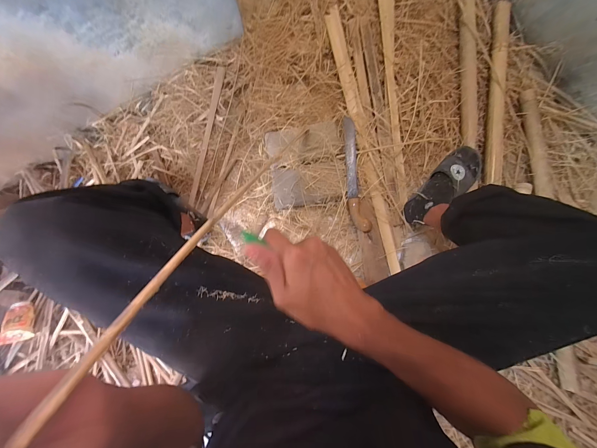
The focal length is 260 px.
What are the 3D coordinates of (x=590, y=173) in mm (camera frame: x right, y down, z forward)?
(896, -153, 789)

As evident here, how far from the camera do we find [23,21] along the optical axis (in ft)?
1.644

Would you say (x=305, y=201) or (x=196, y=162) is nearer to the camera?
(x=305, y=201)

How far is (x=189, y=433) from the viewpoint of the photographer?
269 millimetres

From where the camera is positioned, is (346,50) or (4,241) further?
(346,50)

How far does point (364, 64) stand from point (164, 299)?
82.5 centimetres

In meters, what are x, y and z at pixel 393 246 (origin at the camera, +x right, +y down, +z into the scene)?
(0.264, 0.063, 0.715)

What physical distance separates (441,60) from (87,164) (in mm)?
1150

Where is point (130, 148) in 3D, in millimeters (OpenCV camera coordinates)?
(-519, -234, 796)

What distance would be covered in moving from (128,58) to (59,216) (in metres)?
0.623

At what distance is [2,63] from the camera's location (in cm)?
54.1

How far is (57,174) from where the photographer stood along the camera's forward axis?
810 mm

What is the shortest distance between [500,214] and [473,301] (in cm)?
21.5

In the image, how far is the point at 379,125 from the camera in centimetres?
75.9

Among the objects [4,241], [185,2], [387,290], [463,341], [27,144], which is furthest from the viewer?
[27,144]

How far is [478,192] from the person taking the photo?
0.524 m

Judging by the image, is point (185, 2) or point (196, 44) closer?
point (185, 2)

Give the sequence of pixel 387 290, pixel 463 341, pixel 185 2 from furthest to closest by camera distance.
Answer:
pixel 185 2 → pixel 387 290 → pixel 463 341

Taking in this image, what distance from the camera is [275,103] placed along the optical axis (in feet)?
2.508

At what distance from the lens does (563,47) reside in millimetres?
743

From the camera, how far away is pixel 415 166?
2.579ft

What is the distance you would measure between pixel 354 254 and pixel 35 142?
0.978 meters

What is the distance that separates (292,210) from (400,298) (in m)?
0.430
